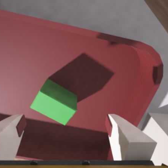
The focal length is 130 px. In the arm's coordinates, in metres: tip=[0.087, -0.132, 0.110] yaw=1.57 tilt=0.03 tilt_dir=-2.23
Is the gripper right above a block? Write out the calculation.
Block: at (55, 102)
Where the gripper would land: (69, 88)
Offset right in the image ≈ -0.017 m
Offset up in the image ≈ 0.000 m
Image right, in the arm's axes = (cos(yaw), sin(yaw)) = (cos(1.57), sin(1.57)) = (0.001, 1.000)
Image up, in the arm's axes = (-sin(yaw), cos(yaw)) = (-1.000, 0.001)
Move = offset right × image right + offset up × image up = -0.017 × (0.001, 1.000) + 0.000 × (-1.000, 0.001) = (0.000, -0.017) m
Goal = tip + move = (0.087, -0.132) + (0.000, -0.017) = (0.087, -0.149) m
Length of the move = √(0.000² + (-0.017)²) = 0.017 m
Lined up (within 0.02 m)? 0.017 < 0.02, so yes
